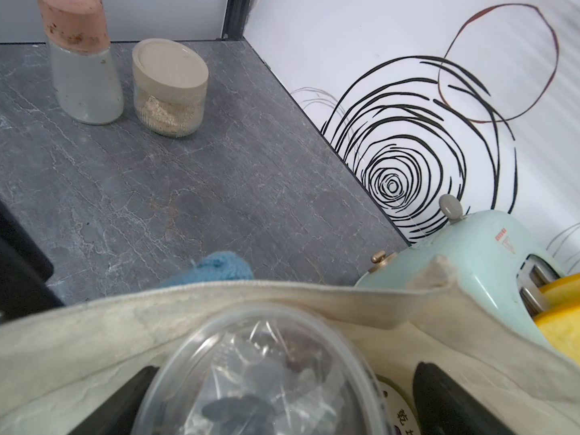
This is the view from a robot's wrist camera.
please estimate depth for the tan-lidded jar @ (170, 69)
Answer in cm. A rough figure will do.
30
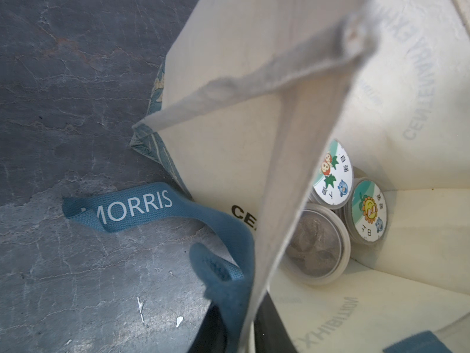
please estimate depth for the blue strap @ (111, 212)
Answer in cm. A rough figure will do.
20
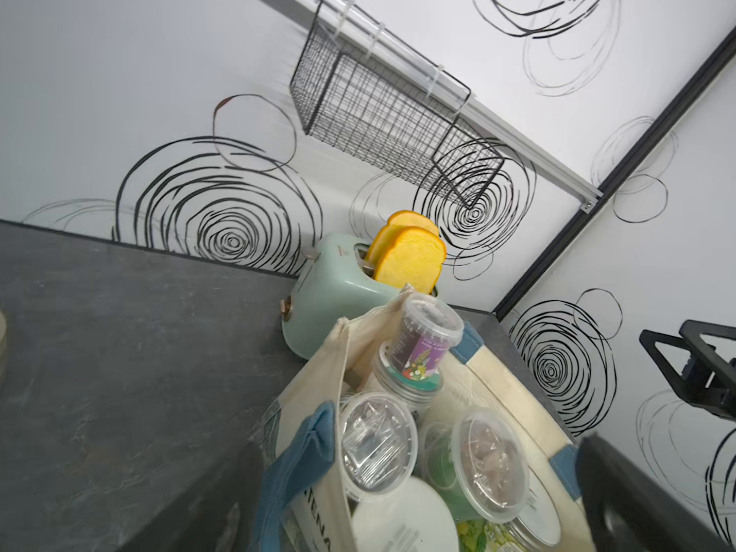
please estimate depth for the plain white lid @ (413, 507)
Answer in cm. A rough figure will do.
27
